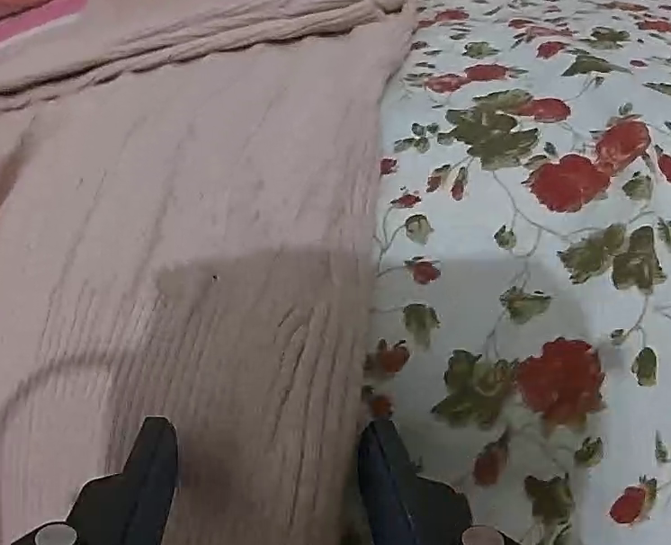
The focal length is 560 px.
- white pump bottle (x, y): No white pump bottle in view
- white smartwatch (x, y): White smartwatch not found
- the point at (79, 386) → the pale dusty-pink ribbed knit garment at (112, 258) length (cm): 3.9
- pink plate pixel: Not in frame
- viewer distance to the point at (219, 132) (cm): 18.7
